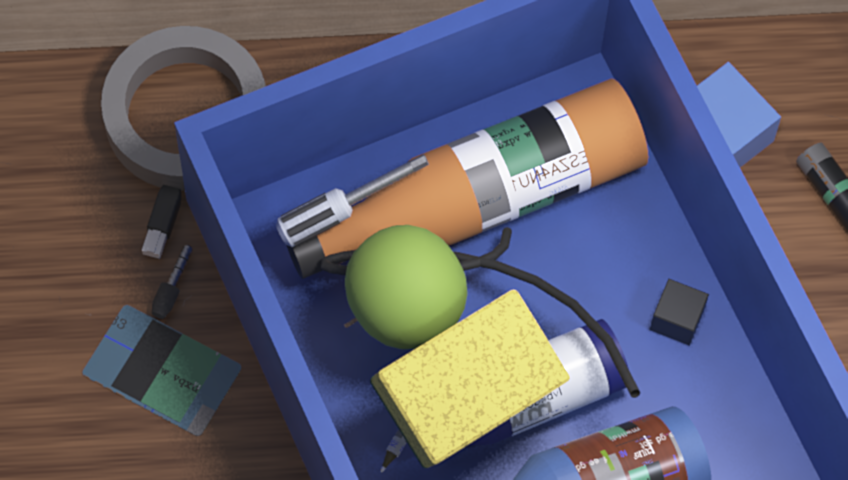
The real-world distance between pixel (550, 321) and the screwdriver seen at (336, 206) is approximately sixteen centimetres.
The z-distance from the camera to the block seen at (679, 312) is one hundred eighty-two centimetres.
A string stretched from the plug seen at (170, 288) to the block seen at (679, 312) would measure thirty-two centimetres.
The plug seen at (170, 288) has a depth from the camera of one hundred eighty-four centimetres.
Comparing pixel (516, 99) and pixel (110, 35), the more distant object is pixel (110, 35).
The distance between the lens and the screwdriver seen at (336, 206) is one hundred eighty centimetres.
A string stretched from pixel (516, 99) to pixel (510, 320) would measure twenty-three centimetres.
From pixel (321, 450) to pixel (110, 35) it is one hundred twenty-eight centimetres.
